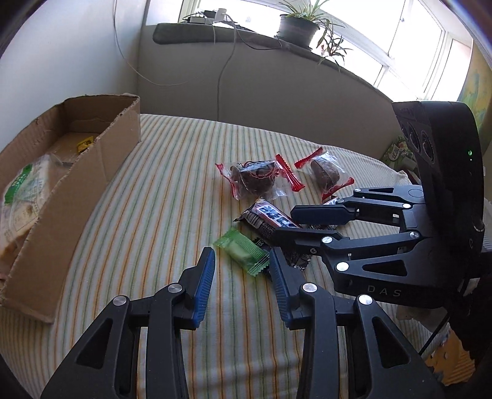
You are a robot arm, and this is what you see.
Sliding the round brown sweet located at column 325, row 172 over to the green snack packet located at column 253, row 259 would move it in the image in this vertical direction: down.
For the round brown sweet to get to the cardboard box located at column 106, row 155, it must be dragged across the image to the left.
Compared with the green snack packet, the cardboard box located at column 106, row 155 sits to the left in the photo.
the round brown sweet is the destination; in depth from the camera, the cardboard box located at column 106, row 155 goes farther
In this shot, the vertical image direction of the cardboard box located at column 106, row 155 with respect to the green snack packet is up.
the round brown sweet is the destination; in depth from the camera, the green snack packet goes farther
